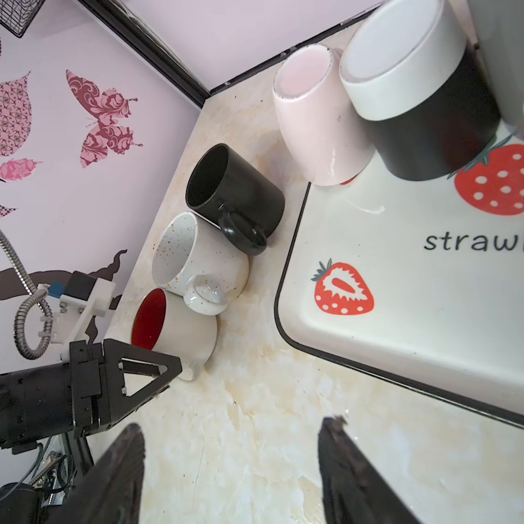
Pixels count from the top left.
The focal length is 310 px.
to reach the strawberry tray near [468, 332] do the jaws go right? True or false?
true
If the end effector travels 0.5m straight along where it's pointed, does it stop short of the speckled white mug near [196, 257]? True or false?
false
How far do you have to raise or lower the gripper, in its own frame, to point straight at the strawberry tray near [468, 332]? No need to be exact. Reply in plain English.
The TCP, moving up or down in the tool frame to center on the strawberry tray near [468, 332], needs to go 0.04m down.
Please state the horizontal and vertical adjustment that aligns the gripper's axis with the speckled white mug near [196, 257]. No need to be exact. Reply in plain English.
Aligning the claw with the speckled white mug near [196, 257] in the gripper's frame takes 0.03m left and 0.06m down.
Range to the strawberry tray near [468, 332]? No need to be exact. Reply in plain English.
From the lens, the strawberry tray near [468, 332] is about 0.20m away.
